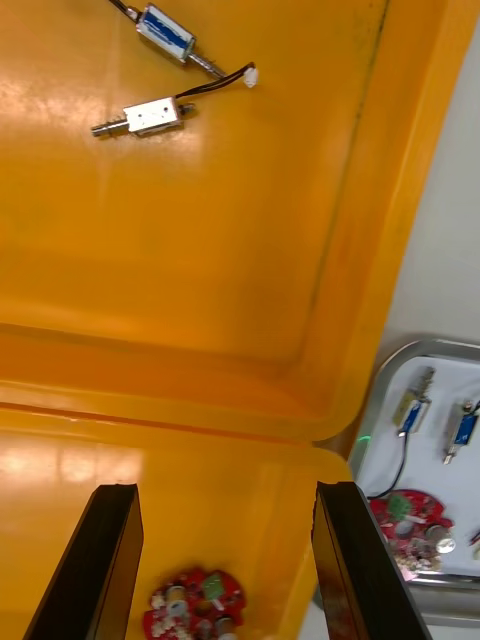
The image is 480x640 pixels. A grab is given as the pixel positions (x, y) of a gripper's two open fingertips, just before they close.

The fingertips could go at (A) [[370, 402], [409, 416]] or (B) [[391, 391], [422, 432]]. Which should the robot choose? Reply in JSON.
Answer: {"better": "B", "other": "finger_hits_object"}

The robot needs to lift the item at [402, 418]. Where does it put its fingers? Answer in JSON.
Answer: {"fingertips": [[387, 402], [433, 411]]}

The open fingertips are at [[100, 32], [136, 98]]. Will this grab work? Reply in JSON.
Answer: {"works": false, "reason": "misses"}

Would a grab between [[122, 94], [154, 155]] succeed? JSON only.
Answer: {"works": true}

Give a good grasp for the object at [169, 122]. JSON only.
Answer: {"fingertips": [[128, 90], [146, 154]]}

